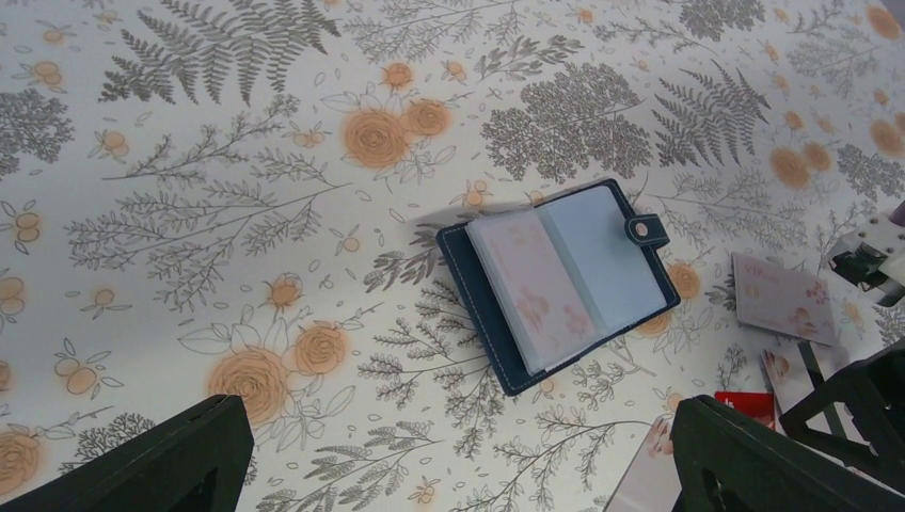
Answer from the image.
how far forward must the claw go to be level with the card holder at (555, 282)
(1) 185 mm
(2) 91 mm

1

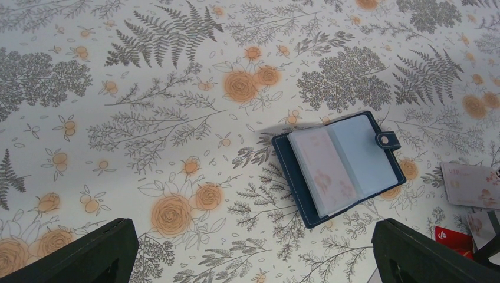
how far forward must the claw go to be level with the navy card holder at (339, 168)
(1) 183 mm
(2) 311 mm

1

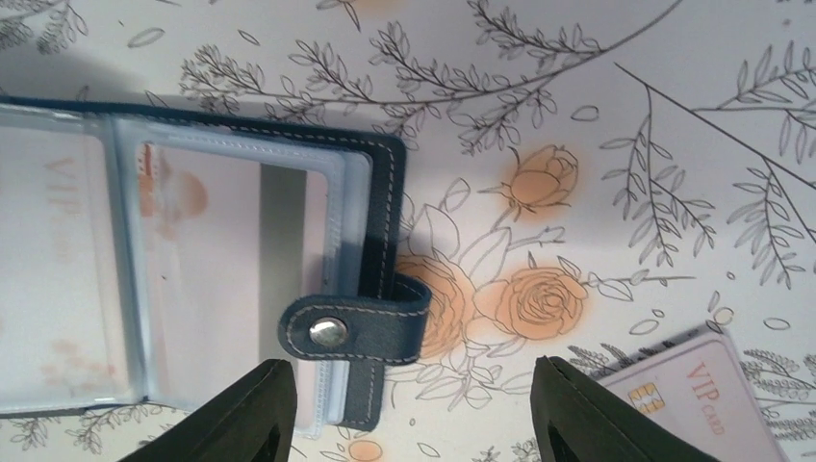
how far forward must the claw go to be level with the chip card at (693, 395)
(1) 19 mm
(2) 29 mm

2

